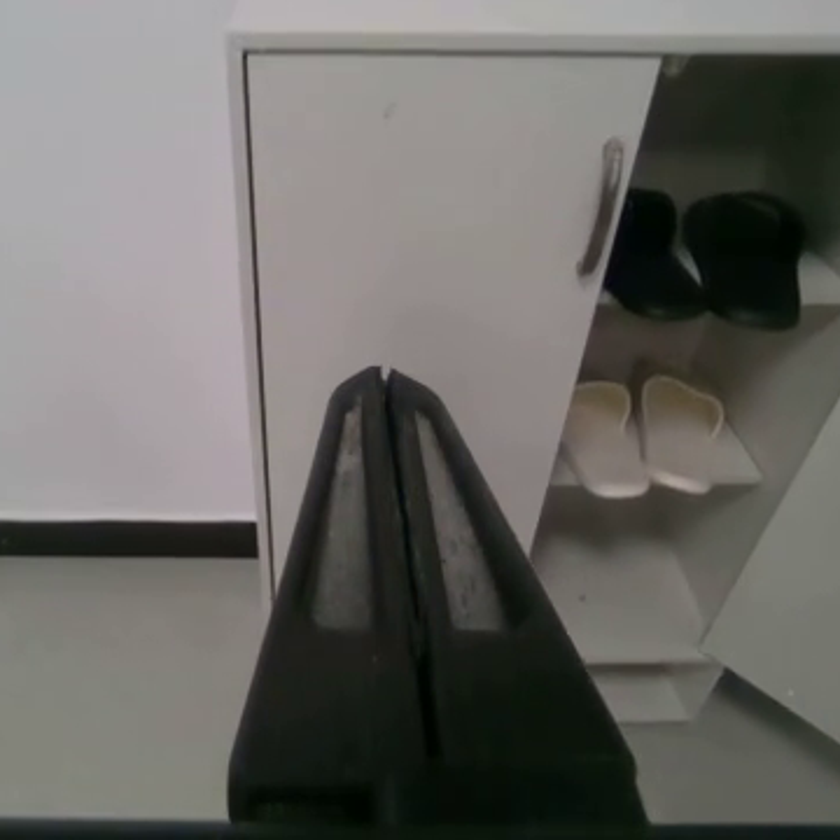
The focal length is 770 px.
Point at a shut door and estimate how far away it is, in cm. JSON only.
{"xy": [430, 257], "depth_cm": 55.4}
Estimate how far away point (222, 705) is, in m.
1.015
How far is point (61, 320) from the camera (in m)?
0.925
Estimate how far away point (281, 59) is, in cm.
46.4
